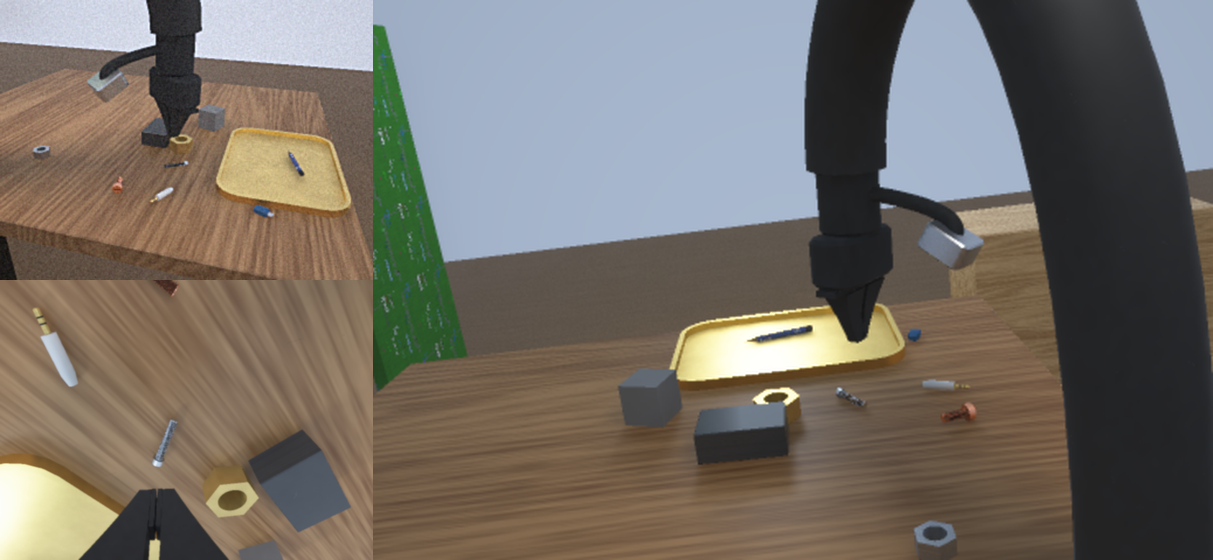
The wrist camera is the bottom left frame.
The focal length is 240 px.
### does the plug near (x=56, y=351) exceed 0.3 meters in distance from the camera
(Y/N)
N

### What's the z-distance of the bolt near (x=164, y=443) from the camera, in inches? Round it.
I'd estimate 7 inches.

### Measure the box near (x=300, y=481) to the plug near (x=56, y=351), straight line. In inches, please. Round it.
Straight line: 7 inches.

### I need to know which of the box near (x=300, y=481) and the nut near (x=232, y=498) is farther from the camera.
The nut sits farther back.

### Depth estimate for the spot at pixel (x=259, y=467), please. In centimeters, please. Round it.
It's 19 centimeters away.

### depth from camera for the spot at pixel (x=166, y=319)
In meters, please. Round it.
Looks like 0.14 meters.

